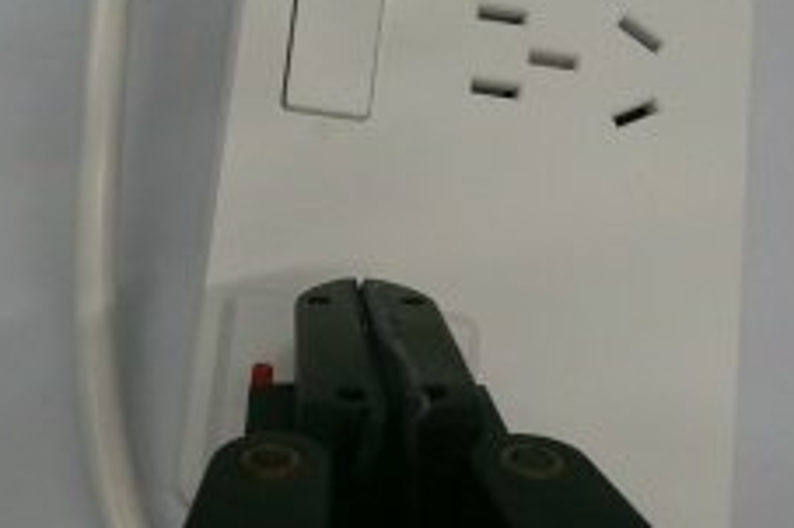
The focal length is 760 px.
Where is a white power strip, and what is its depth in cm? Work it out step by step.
Pixel: (484, 155)
Edge pixels: (216, 206), (740, 239)
Span in the image = sqrt((740 - 216)^2 + (239 - 206)^2) = 525 px
Actual span ≈ 8.3 cm
Distance = focal length * actual span / span in the image = 760 * 8.3 / 525 = 12.0 cm
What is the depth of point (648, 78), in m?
0.122
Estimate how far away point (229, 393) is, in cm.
10.7
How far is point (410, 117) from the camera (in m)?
0.118
